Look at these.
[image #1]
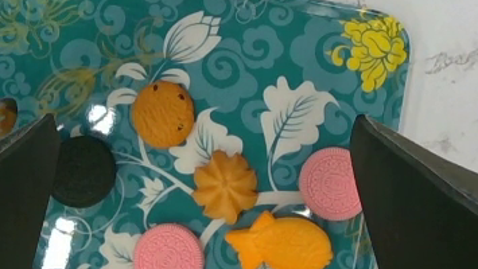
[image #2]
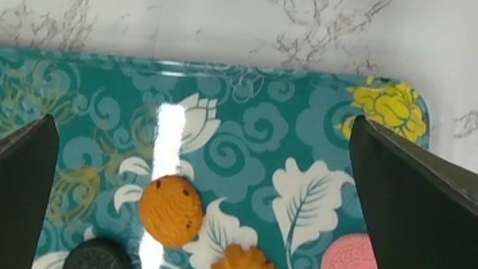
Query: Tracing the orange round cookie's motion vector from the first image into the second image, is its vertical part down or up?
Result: Down.
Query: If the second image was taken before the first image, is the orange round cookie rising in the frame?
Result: Yes.
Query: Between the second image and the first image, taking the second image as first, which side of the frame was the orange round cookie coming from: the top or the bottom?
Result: The bottom.
